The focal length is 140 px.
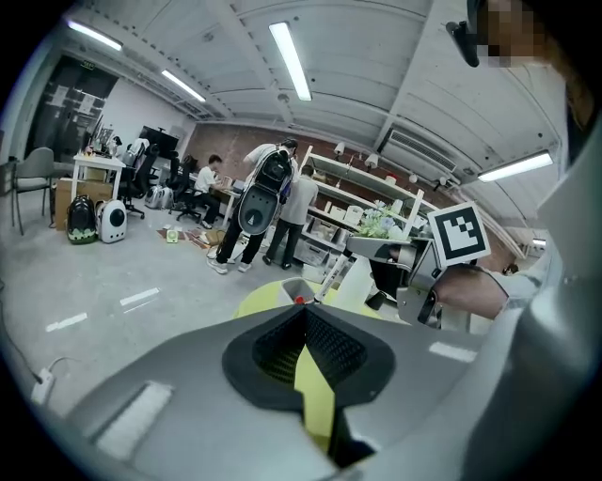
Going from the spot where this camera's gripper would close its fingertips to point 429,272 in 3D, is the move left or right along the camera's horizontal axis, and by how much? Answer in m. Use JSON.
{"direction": "right", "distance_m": 0.126}

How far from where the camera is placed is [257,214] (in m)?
1.289

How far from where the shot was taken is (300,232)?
1989 mm

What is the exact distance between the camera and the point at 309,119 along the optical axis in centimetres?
253.8

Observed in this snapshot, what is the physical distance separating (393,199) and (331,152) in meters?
1.574

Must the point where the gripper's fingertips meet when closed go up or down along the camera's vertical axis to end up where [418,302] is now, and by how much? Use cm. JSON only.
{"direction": "down", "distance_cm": 2.5}

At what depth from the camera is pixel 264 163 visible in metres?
1.208

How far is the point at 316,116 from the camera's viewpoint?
2.345 meters

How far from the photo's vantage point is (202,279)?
1.127 metres

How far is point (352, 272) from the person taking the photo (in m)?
0.392

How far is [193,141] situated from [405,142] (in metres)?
5.529

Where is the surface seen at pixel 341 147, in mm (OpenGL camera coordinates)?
(630, 1506, -2069)

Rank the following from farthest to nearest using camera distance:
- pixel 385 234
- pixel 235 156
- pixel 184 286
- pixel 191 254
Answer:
pixel 235 156
pixel 191 254
pixel 184 286
pixel 385 234

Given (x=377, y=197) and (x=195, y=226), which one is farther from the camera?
(x=377, y=197)

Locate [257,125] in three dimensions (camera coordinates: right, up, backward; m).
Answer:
(-1.112, 2.709, -2.791)

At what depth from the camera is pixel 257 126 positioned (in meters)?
2.819

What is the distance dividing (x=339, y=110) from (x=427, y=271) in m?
2.966

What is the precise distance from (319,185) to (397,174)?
1.699 m

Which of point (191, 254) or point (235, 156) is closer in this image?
point (191, 254)

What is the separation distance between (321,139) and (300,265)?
264.0 cm

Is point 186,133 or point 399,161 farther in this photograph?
point 186,133

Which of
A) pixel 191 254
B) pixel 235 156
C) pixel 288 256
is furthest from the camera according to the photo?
pixel 235 156

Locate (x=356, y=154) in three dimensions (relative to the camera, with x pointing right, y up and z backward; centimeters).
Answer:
(106.5, 167.5, -250.6)

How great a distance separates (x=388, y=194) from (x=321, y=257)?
5.602ft

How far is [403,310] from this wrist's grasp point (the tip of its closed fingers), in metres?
0.135

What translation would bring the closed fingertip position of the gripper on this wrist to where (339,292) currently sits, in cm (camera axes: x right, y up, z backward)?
(9.9, -11.3, -29.8)

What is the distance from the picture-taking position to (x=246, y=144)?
298.7 cm
